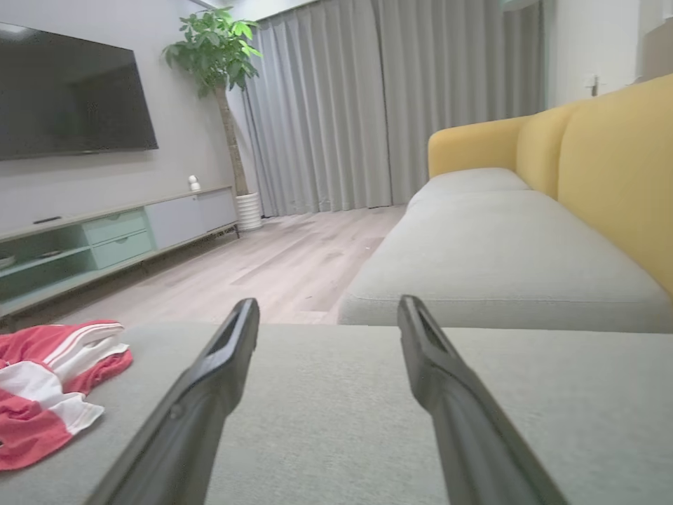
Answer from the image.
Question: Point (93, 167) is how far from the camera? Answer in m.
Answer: It's 2.35 m away.

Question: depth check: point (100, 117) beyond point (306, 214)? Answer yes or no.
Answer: No.

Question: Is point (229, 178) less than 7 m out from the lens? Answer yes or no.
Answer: Yes.

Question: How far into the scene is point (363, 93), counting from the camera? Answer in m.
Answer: Depth: 3.67 m.

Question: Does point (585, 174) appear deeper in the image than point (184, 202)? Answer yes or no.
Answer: No.

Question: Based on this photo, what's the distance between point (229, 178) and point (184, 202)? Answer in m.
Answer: Just about 1.18 m.

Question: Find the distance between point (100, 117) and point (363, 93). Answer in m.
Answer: Somewhere around 2.40 m.

